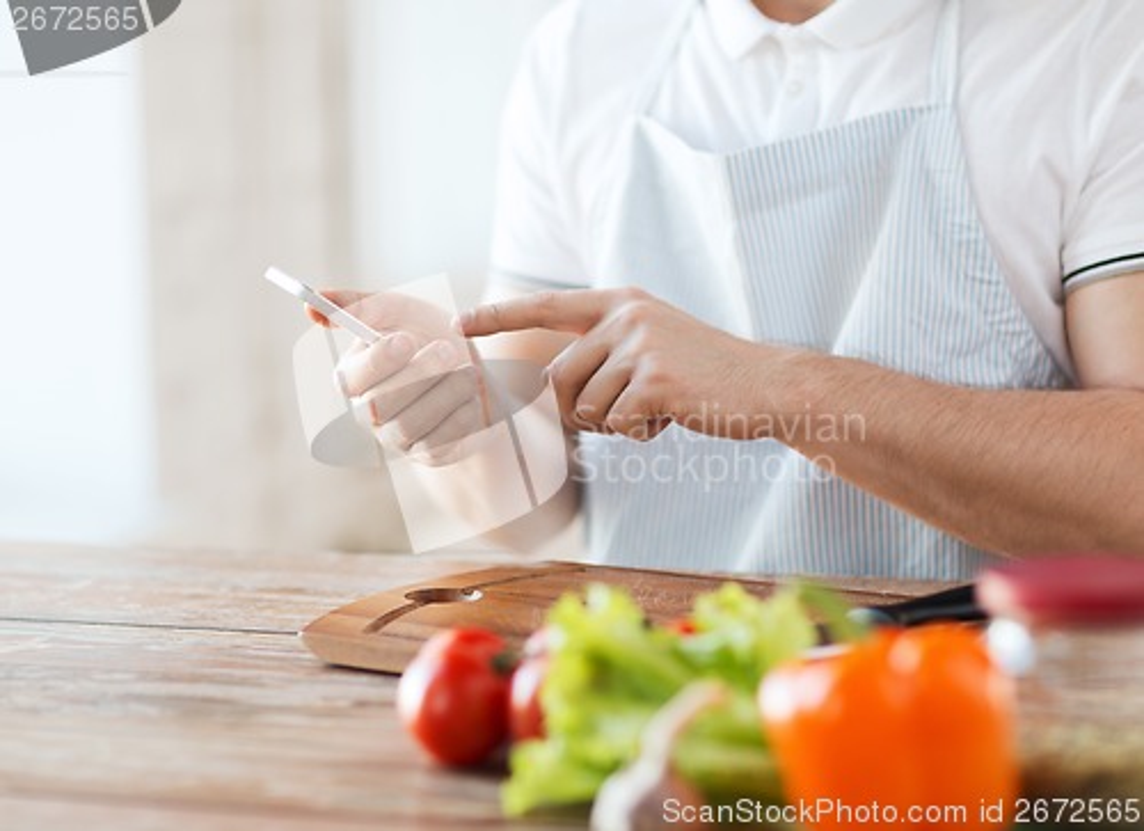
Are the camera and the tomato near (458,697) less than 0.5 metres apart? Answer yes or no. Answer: No
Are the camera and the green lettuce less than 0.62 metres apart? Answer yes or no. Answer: No
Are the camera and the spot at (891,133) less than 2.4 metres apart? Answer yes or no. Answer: Yes
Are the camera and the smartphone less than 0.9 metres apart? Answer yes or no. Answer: No
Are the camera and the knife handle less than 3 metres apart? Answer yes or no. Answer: Yes
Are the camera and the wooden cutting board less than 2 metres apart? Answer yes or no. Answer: Yes
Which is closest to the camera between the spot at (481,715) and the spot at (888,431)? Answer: The spot at (481,715)
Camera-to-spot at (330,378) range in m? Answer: Approx. 1.64 metres
